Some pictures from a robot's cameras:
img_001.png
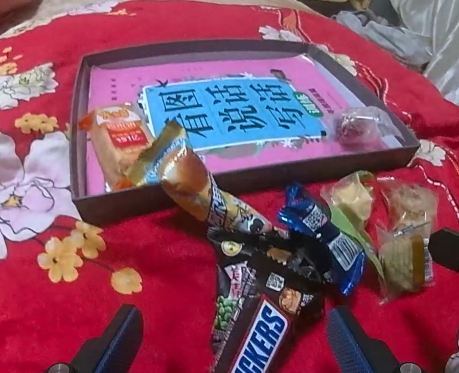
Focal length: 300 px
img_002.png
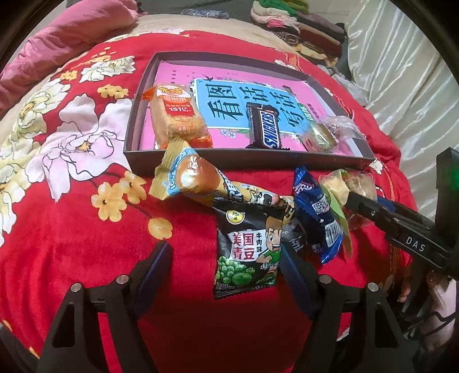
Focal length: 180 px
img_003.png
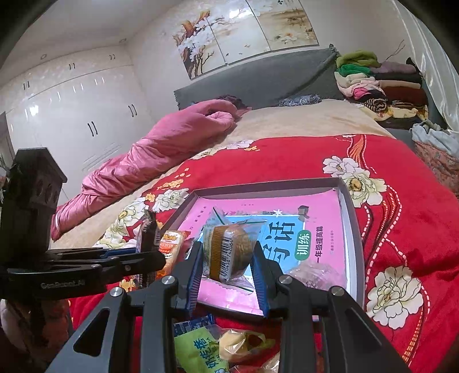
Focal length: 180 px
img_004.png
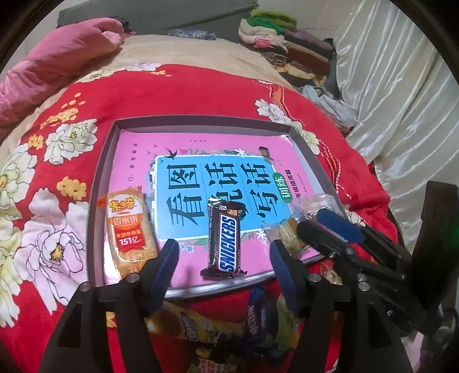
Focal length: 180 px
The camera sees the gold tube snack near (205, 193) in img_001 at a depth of 155 millimeters.
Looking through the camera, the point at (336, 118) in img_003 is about 689 millimeters away.
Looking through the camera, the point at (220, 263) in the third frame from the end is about 105 millimeters away.
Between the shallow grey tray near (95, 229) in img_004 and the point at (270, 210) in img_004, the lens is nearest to the shallow grey tray near (95, 229) in img_004.
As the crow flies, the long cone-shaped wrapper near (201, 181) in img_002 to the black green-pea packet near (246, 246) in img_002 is 47 millimeters.
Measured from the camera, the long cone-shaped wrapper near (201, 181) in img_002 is 95 millimeters away.
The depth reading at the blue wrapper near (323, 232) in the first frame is 158 millimeters.
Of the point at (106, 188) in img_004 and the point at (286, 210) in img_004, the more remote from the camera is the point at (286, 210) in img_004.
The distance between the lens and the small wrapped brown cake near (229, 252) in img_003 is 97 millimeters.
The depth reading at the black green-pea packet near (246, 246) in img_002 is 103 millimeters.
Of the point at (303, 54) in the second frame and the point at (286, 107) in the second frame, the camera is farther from the point at (303, 54) in the second frame.
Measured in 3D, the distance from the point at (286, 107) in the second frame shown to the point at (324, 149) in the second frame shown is 97 millimeters.
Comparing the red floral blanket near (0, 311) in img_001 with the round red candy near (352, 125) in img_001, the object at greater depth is the round red candy.
